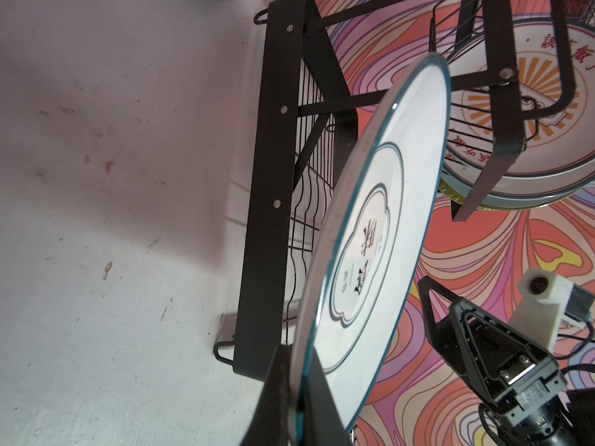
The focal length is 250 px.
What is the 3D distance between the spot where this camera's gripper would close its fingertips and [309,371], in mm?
23

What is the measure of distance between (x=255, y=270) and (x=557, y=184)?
0.338 metres

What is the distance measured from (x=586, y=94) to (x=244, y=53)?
14.51 inches

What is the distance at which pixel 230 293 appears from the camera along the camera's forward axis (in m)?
0.268

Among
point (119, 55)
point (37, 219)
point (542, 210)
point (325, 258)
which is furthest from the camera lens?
point (542, 210)

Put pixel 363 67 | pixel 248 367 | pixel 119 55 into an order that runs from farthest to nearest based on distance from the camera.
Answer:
pixel 363 67
pixel 248 367
pixel 119 55

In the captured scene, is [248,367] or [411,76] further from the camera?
[248,367]

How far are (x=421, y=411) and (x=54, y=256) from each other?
90.1 centimetres

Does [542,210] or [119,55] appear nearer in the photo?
[119,55]

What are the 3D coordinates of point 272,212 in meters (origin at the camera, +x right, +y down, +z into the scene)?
(-0.025, -0.010, 0.243)

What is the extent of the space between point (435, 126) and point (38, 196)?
0.227 m

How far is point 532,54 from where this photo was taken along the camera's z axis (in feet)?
0.956

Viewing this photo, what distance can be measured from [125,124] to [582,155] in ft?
1.325

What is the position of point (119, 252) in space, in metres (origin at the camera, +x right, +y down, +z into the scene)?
(-0.123, 0.019, 0.170)

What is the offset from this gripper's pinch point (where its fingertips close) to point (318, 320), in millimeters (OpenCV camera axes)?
(8, -24, -24)

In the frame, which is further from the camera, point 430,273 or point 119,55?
point 430,273

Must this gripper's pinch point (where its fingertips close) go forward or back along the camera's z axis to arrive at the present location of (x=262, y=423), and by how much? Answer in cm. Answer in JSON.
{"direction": "back", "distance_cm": 3.4}

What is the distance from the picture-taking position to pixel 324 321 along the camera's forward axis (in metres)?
0.124

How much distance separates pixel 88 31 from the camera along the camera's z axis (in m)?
0.153

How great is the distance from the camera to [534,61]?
291 millimetres

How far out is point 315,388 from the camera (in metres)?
0.071

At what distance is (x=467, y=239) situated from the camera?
2.707 ft

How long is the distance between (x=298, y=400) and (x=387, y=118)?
8.3cm

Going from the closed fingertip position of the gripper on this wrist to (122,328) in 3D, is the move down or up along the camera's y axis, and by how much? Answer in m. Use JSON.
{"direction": "down", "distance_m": 0.019}

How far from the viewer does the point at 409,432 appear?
0.718 meters

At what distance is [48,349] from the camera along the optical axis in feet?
0.452

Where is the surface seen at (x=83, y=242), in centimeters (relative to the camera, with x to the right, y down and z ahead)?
(-13.2, 1.1, 15.2)
